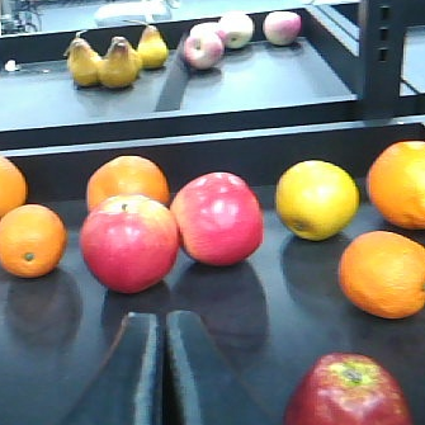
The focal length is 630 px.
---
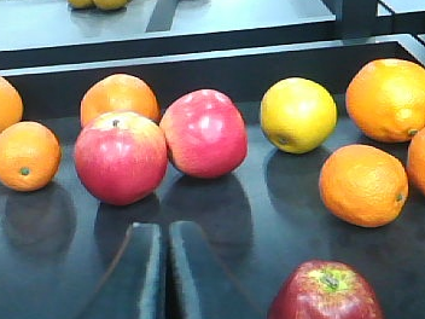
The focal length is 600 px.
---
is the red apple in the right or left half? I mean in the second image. right
